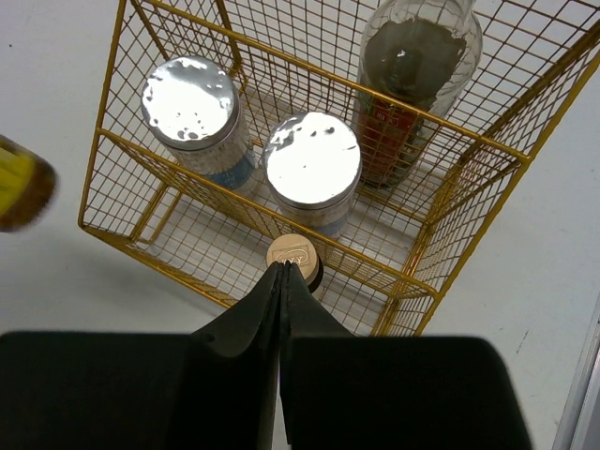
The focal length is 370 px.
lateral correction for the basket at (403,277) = right
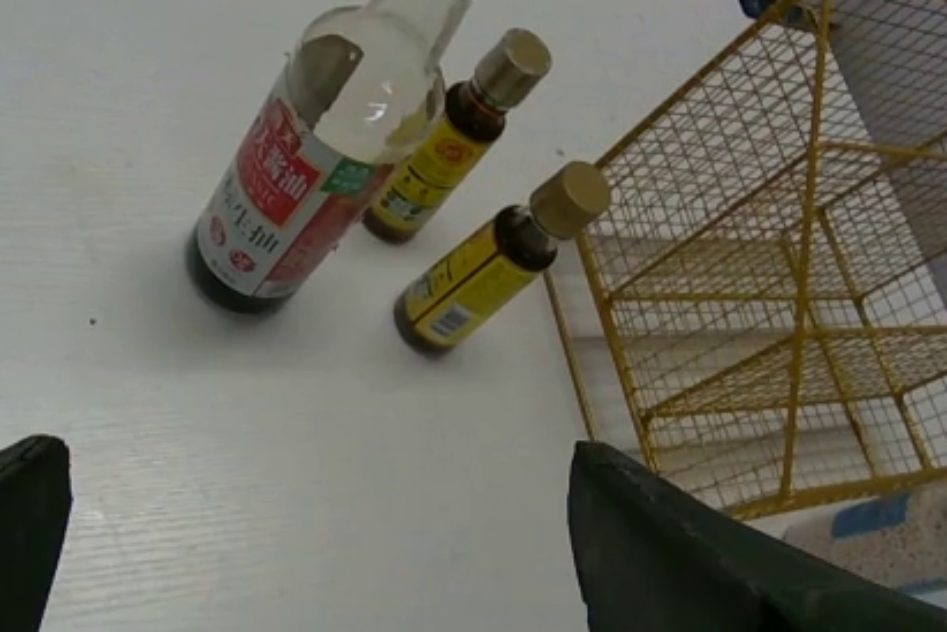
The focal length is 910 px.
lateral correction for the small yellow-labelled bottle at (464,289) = right
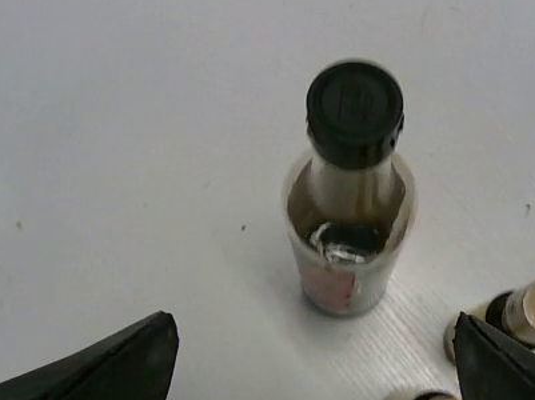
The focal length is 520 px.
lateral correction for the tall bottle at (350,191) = right
